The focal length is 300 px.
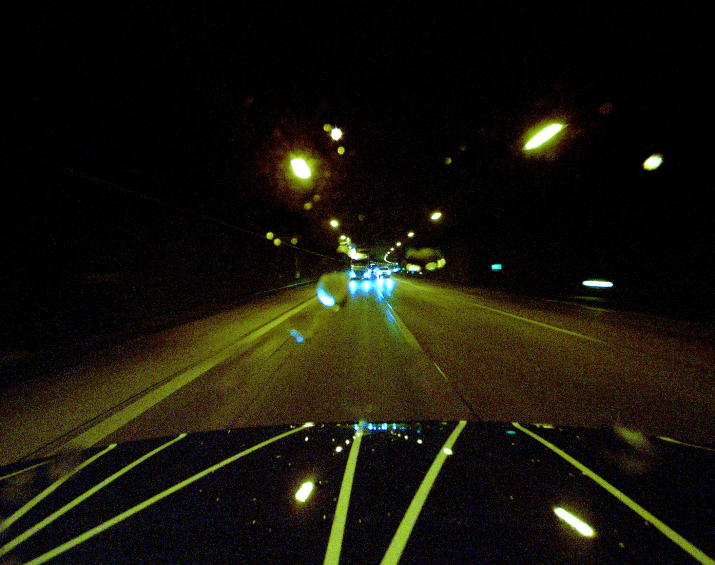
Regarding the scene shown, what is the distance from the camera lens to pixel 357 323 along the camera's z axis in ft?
29.7

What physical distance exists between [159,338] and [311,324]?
12.9 feet

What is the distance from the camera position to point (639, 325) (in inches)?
319

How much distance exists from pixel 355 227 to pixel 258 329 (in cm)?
2184

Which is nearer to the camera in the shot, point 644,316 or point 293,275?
point 644,316

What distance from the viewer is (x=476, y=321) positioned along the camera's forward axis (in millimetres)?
9161

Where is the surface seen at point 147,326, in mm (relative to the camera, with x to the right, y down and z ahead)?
(-6062, 1251, 8769)

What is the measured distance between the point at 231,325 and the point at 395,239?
28.0 m

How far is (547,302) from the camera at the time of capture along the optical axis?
13433 mm

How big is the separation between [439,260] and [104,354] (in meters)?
36.0

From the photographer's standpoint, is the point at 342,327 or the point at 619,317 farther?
the point at 619,317

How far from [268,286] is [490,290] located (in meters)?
15.0

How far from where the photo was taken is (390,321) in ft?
30.9

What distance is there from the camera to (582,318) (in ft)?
30.9

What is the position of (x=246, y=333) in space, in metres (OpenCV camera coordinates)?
(-3.00, 1.36, 8.14)

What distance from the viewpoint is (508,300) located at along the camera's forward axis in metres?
14.7

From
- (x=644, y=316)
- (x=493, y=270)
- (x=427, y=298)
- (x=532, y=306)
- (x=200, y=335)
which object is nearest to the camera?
(x=200, y=335)

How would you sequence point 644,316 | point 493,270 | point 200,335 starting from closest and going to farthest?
point 200,335 → point 644,316 → point 493,270

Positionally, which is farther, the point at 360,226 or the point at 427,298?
the point at 360,226

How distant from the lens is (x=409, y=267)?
6905 centimetres

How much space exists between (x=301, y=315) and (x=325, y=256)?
35.7m

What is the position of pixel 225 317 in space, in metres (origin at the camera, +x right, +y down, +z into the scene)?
(-4.83, 1.25, 11.11)

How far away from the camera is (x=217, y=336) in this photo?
790cm
